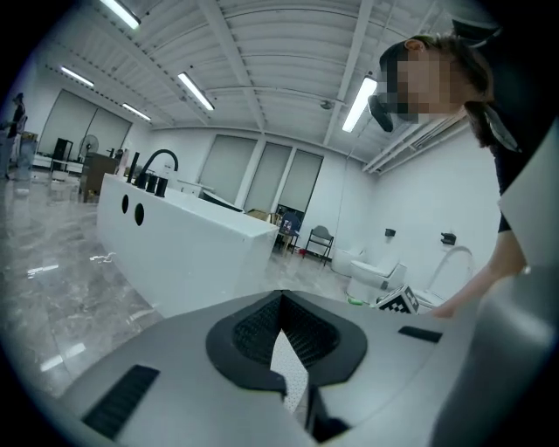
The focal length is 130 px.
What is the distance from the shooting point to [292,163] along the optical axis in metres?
3.40

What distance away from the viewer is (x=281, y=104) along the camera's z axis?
2241 millimetres

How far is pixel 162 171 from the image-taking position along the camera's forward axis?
3.45 metres

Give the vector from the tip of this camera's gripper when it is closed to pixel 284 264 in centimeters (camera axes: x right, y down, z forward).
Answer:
(6.9, 56.0, 187.2)

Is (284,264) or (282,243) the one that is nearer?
(284,264)

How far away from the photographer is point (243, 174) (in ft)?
11.60

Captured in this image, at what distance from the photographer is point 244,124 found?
3.19 metres

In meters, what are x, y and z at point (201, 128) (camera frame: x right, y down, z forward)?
(-2.692, -3.315, 3.573)

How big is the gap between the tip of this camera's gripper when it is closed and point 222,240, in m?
0.34

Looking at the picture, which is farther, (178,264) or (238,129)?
(238,129)

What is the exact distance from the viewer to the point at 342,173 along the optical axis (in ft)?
10.24

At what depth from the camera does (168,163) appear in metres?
3.55

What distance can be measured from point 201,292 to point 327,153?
3.84m

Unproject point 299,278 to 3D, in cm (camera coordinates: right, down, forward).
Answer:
(25.8, 70.1, 163.8)

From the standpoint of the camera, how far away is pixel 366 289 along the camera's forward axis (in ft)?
4.70

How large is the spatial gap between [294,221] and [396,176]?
249.8 centimetres

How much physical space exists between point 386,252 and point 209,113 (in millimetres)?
5640

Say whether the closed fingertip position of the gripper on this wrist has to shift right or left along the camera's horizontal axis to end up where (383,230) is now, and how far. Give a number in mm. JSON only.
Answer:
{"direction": "right", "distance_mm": 2110}

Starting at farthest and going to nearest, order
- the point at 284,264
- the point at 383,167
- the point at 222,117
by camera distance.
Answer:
the point at 222,117, the point at 383,167, the point at 284,264

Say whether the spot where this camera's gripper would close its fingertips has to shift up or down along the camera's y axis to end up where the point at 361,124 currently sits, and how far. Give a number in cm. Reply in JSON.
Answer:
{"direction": "up", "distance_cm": 206.0}

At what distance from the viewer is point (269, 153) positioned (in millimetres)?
3491

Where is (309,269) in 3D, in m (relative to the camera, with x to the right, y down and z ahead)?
(0.511, 0.760, 2.132)

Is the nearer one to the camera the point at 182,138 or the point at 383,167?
the point at 383,167

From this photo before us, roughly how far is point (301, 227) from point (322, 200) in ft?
2.85

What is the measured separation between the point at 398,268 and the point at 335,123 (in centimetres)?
292.6

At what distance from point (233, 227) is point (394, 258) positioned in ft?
6.80

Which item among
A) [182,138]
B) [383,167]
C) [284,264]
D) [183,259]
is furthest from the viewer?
[182,138]
